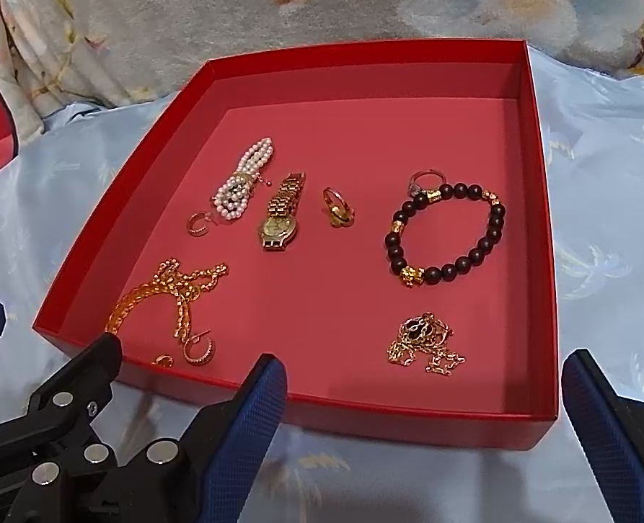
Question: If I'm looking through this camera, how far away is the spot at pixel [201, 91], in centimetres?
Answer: The spot at pixel [201, 91] sits about 32.3 centimetres away.

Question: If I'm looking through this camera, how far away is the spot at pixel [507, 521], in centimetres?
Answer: The spot at pixel [507, 521] sits about 13.9 centimetres away.

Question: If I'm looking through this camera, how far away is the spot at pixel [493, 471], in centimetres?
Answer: The spot at pixel [493, 471] sits about 15.4 centimetres away.

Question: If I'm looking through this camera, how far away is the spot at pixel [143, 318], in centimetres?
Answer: The spot at pixel [143, 318] sits about 24.6 centimetres away.

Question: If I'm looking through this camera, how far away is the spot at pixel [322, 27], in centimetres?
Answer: The spot at pixel [322, 27] sits about 36.4 centimetres away.

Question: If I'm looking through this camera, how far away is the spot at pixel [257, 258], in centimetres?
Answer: The spot at pixel [257, 258] sits about 25.2 centimetres away.

